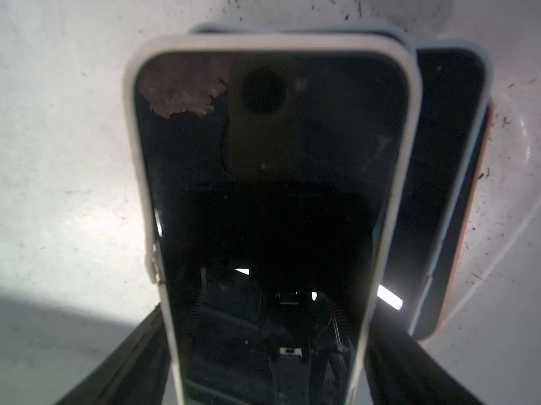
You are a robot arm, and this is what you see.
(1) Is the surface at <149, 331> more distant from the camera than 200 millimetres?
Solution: no
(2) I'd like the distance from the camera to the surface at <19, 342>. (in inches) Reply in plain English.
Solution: The surface at <19, 342> is at a depth of 5.1 inches.
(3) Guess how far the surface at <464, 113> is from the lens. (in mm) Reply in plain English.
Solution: Seen from the camera, the surface at <464, 113> lies at a depth of 90 millimetres.
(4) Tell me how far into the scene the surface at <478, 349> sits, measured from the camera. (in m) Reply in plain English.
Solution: The camera is separated from the surface at <478, 349> by 0.145 metres.
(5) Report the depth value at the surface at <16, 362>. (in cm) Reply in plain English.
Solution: The camera sees the surface at <16, 362> at a depth of 13.1 centimetres.
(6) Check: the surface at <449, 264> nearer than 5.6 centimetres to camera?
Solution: no
